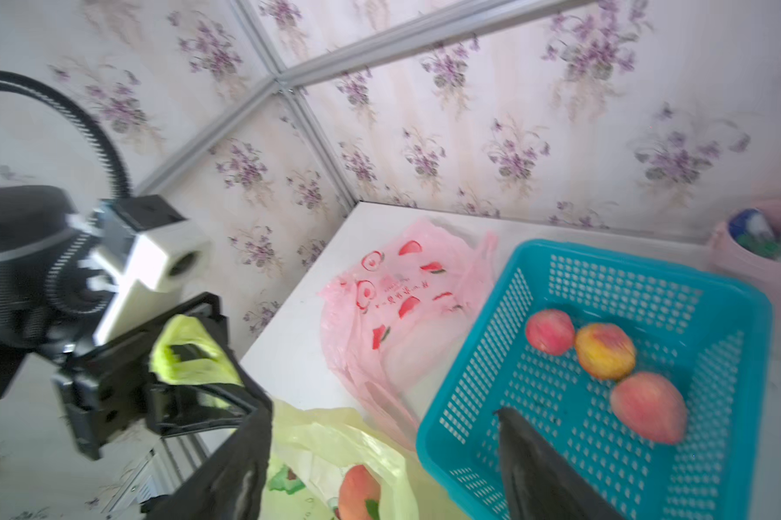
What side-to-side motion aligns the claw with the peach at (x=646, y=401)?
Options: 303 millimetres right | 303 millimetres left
303 millimetres right
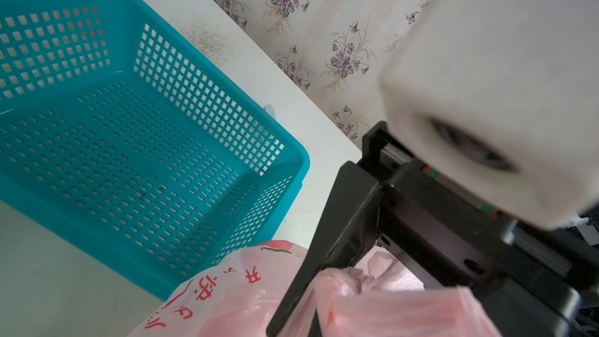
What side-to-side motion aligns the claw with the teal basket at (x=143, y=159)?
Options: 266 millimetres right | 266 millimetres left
266 millimetres left
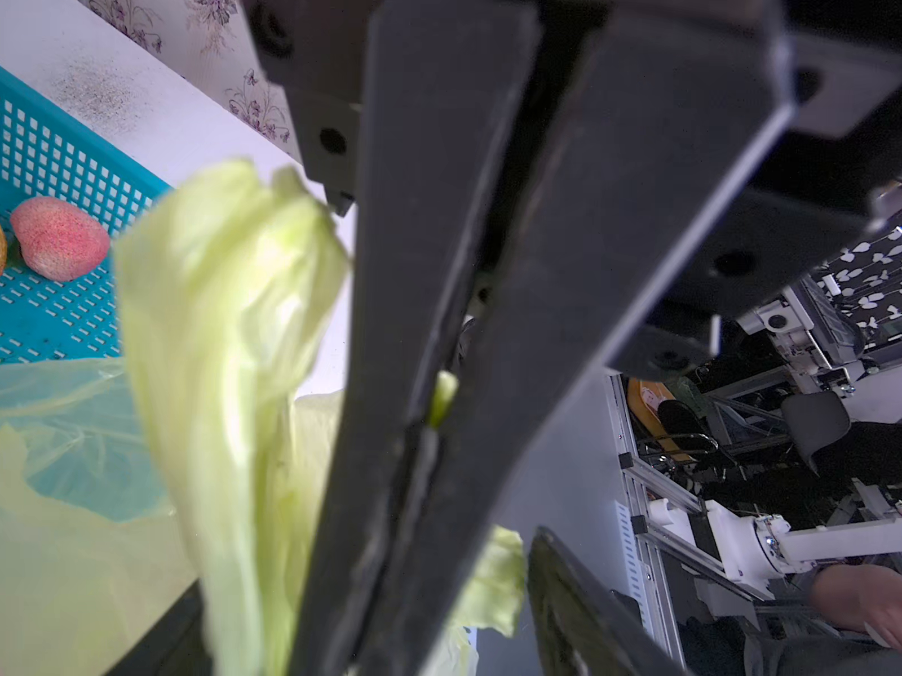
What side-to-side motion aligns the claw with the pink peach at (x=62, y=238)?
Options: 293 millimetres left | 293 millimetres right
293 millimetres left
